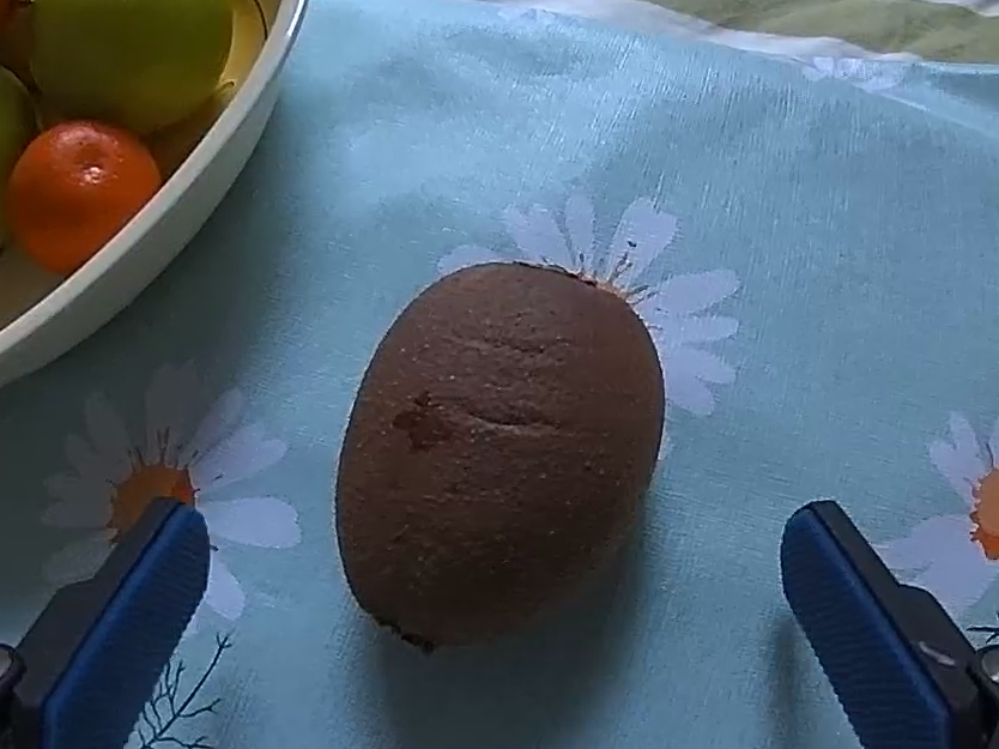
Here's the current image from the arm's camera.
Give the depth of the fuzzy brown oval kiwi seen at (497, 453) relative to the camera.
101 mm
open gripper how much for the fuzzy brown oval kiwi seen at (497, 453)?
47 mm
